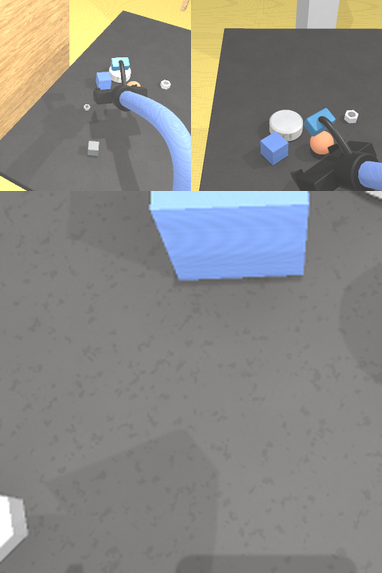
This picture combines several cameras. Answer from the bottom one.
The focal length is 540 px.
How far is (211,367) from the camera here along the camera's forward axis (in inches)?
7.57

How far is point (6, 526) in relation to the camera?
179 millimetres

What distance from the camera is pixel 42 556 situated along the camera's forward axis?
0.607 ft

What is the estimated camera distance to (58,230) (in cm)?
21.7
